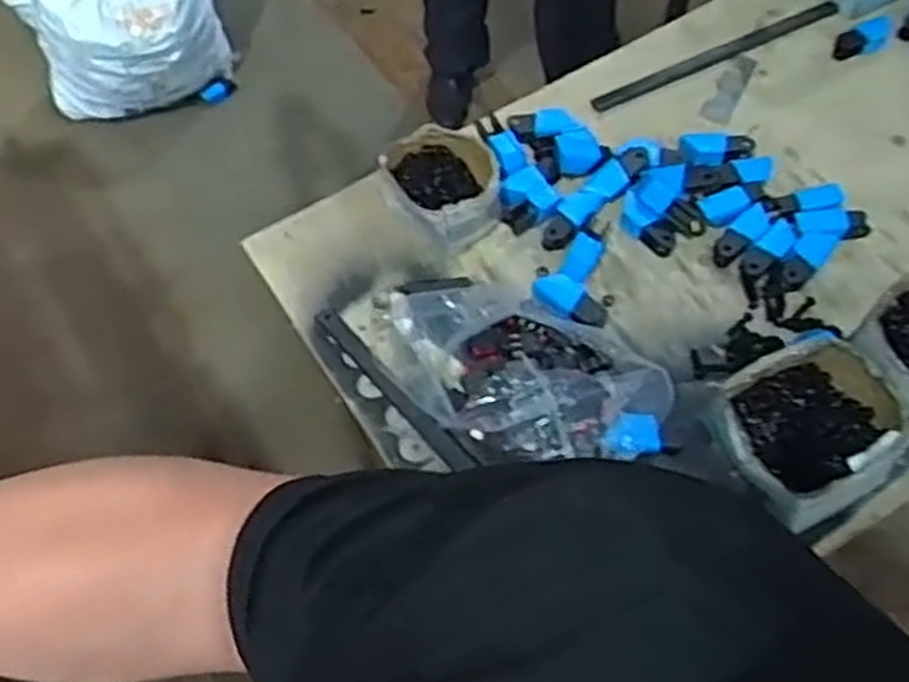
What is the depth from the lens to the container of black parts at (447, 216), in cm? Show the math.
Opposite edges: (447, 130), (448, 252)
Actual span across the line of sight ≈ 13.7 cm
Span in pixels = √((448 - 447)² + (252 - 130)²) = 122 px
Focal length ≈ 920 px
Depth = focal length × actual span / span in pixels = 920 × 13.7 / 122 = 103.3 cm
